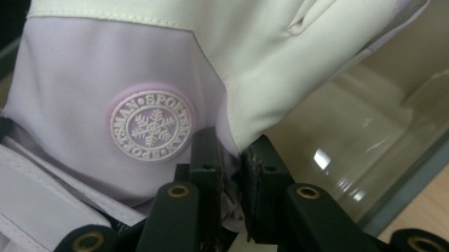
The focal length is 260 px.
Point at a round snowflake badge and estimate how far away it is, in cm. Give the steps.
Pixel: (151, 116)
Endpoints: (111, 126), (191, 126)
Size in pixels = 191 - 111 = 80 px
Physical size ≈ 2.8 cm
Distance = focal length × physical size / size in pixels = 260 × 2.8 / 80 = 9.1 cm
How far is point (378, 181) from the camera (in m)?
0.16
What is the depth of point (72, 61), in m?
0.08
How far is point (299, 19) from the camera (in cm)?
7.6
